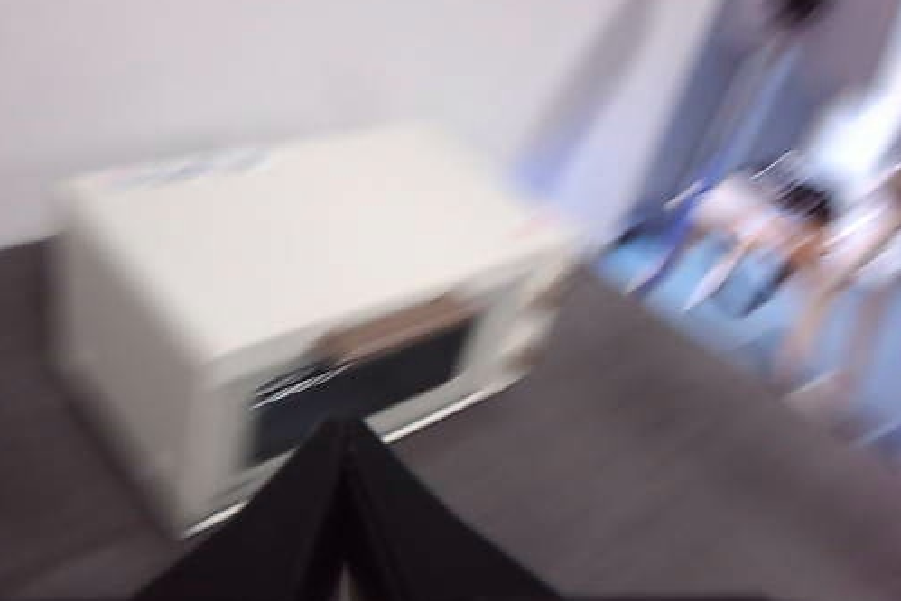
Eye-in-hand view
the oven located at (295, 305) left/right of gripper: Left.
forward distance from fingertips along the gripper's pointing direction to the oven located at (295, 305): 38.0 cm.
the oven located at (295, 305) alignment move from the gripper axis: 3.1 cm to the left and 12.9 cm down.
